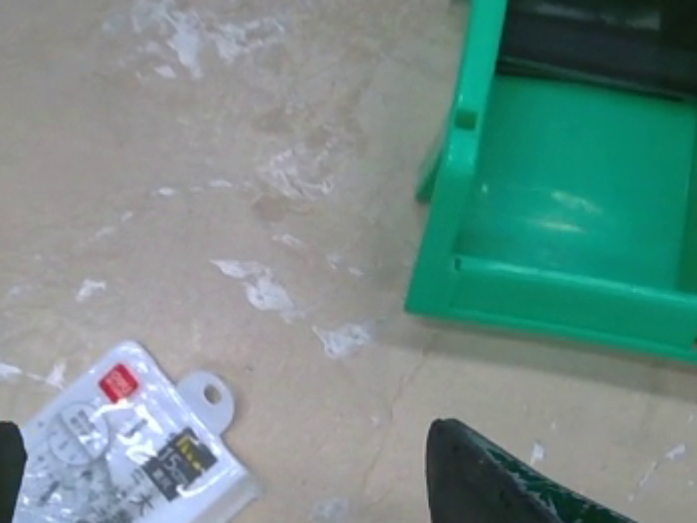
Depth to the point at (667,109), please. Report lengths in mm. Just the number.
342

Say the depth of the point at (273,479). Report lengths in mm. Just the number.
303

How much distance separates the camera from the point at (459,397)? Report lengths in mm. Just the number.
314

